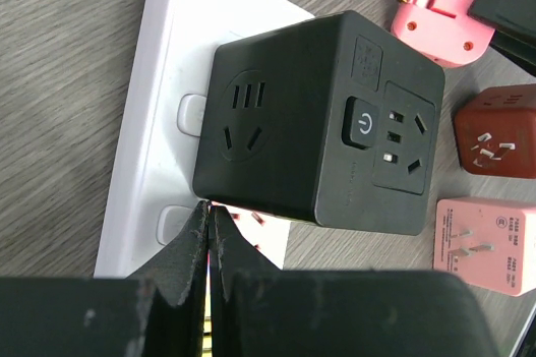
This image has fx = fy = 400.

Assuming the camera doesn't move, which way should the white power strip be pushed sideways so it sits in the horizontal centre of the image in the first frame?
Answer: right
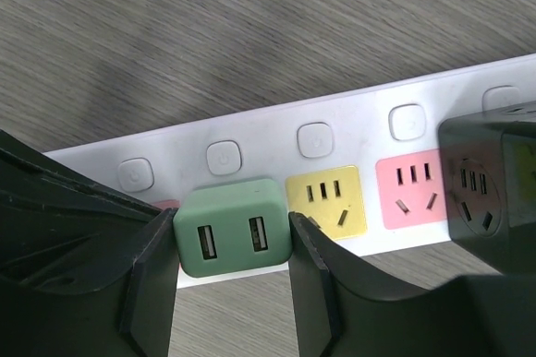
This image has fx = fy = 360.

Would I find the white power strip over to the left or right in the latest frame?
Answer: left
